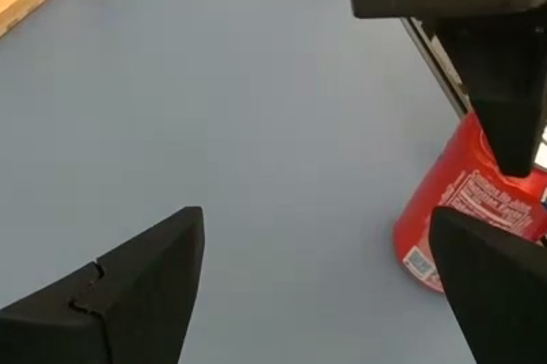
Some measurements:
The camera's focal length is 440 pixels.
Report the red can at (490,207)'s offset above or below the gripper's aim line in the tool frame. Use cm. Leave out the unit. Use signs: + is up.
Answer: -4
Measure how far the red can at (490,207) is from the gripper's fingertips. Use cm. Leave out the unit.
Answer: 13
